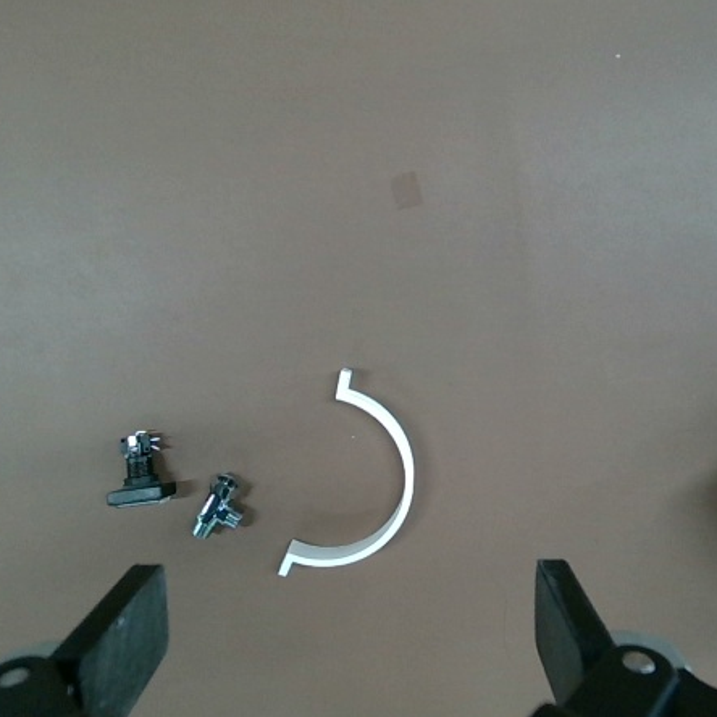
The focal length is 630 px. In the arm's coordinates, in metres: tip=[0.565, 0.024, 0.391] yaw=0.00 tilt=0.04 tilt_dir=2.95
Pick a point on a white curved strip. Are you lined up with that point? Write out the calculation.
White curved strip: pixel (309, 554)
Going straight down, the gripper lands at: (401, 373)
Error right in the image ≈ -0.087 m
Error up in the image ≈ -0.165 m
Image right, in the arm's axes = (cos(yaw), sin(yaw)) = (cos(0.00), sin(0.00)) = (1.000, 0.000)
Image up, in the arm's axes = (-sin(yaw), cos(yaw)) = (0.000, 1.000)
Move = error right × image right + error up × image up = -0.087 × (1.000, 0.000) + (-0.165) × (0.000, 1.000) = (-0.087, -0.165) m
Target = tip + move = (0.565, 0.024) + (-0.087, -0.165) = (0.478, -0.141) m
Length of the move = √((-0.087)² + (-0.165)²) = 0.187 m
Lined up (within 0.02 m)? 0.187 ≥ 0.02, so no
